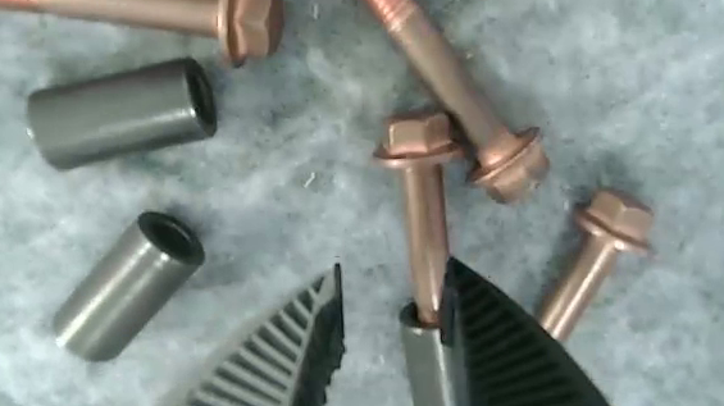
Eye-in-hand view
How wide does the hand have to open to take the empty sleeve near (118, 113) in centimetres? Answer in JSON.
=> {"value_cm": 1.6}
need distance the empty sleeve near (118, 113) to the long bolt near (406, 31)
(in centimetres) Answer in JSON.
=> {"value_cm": 6.1}
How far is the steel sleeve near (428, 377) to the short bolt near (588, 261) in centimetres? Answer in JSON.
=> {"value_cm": 4.8}
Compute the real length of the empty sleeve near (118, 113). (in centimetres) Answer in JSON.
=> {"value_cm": 3.7}
